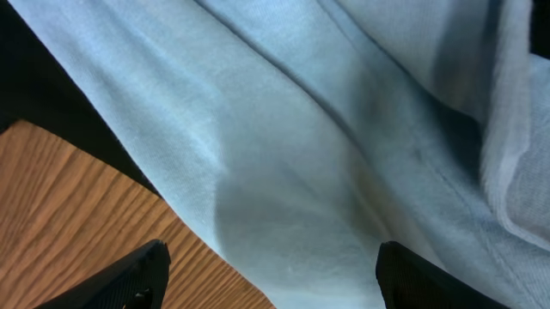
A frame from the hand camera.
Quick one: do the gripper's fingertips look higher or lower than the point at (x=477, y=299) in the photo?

higher

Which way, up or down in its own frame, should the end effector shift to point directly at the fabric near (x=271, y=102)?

up

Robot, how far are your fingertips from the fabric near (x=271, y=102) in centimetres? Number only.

6.0

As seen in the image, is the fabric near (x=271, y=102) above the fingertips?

yes

